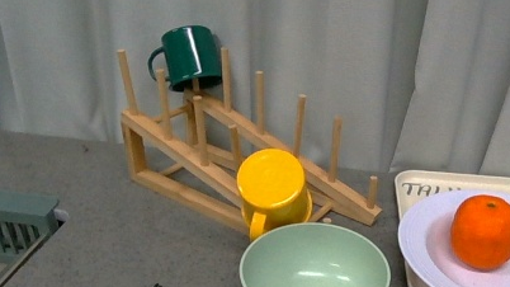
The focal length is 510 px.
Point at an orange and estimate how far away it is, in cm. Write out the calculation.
Position in the image: (487, 224)
Edges: (473, 267), (496, 197)
Size in pixels = √((496 − 473)² + (267 − 197)²) = 74 px
Actual size ≈ 7.9 cm
Depth = focal length × actual size / size in pixels = 510 × 7.9 / 74 = 54.4 cm
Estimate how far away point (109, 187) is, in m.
0.679
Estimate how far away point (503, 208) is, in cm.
53.5
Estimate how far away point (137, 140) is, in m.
0.656
